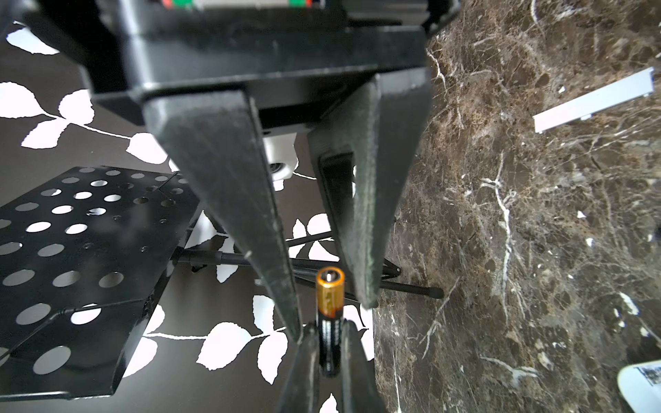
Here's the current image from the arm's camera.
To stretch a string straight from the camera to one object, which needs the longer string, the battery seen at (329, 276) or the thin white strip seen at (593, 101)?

the thin white strip

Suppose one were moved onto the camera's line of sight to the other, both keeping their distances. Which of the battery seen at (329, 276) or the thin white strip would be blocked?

the thin white strip

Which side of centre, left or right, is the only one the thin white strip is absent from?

left

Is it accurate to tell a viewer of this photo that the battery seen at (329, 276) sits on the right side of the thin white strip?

no

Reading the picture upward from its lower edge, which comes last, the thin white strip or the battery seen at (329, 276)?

the thin white strip

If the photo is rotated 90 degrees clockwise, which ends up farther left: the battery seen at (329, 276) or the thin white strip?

the battery

